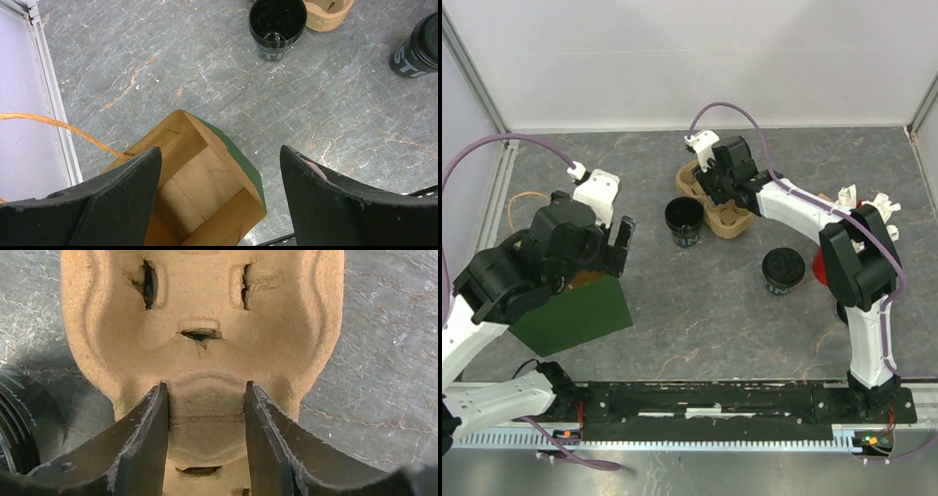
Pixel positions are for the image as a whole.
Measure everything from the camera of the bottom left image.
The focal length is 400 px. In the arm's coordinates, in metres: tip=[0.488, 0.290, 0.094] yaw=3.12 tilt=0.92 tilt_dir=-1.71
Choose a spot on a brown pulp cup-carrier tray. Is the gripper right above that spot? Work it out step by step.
Brown pulp cup-carrier tray: at (201, 265)
Where the gripper would land: (206, 393)
Offset right in the image: about 0.003 m
Offset up in the image: about 0.055 m
Image right, in the arm's axes = (cos(yaw), sin(yaw)) = (cos(3.12), sin(3.12)) = (-1.000, 0.022)
Image up, in the arm's axes = (-sin(yaw), cos(yaw)) = (-0.022, -1.000)
Move = offset right * image right + offset up * image up = 0.003 * (-1.000, 0.022) + 0.055 * (-0.022, -1.000) = (-0.004, -0.055) m
Target = tip + move = (0.488, 0.290) + (-0.004, -0.055) = (0.484, 0.235) m
Distance to move = sqrt((-0.004)^2 + (-0.055)^2) = 0.055 m
Lined up (within 0.02 m)? 0.055 >= 0.02, so no
